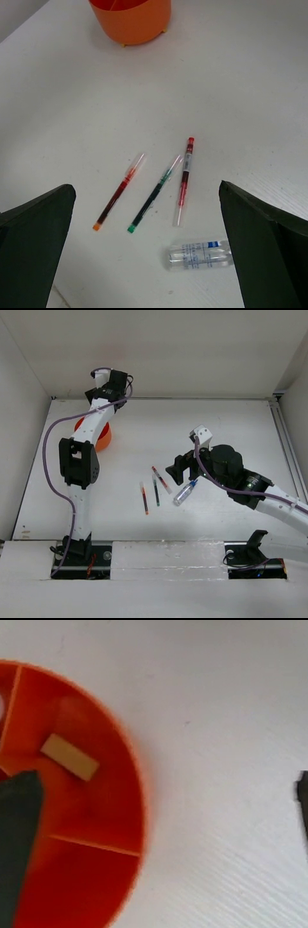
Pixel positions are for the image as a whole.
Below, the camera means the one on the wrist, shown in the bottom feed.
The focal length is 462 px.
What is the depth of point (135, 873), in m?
0.207
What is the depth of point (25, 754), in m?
0.226
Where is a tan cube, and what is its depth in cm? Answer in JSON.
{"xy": [70, 756], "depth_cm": 24.8}
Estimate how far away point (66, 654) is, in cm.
30.7
